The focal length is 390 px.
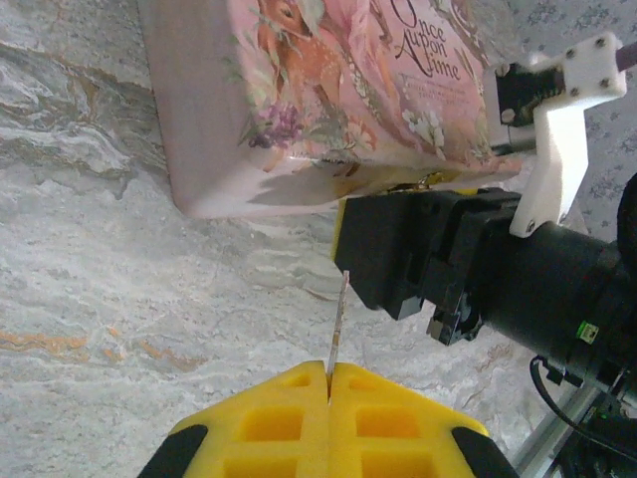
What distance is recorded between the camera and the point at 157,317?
0.18 metres

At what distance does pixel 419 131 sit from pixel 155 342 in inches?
6.70

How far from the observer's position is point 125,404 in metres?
0.17

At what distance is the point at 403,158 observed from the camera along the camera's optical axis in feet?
0.64

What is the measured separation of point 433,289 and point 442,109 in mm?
126

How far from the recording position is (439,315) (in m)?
0.17

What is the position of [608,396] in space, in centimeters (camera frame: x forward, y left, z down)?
(49.4, -36.5, 20.1)

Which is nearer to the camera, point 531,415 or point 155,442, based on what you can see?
point 155,442

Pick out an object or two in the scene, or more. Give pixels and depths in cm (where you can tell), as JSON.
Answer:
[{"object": "key", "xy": [337, 324]}, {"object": "pink picture-printed box", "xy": [329, 90], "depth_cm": 17.3}]

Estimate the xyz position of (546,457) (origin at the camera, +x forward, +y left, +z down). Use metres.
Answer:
(0.377, -0.219, 0.213)

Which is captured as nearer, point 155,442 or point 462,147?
point 155,442

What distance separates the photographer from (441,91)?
24.0 centimetres

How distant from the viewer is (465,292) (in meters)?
0.16

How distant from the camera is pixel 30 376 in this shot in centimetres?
14.8

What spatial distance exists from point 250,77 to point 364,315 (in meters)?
0.18

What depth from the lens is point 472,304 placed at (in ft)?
0.54
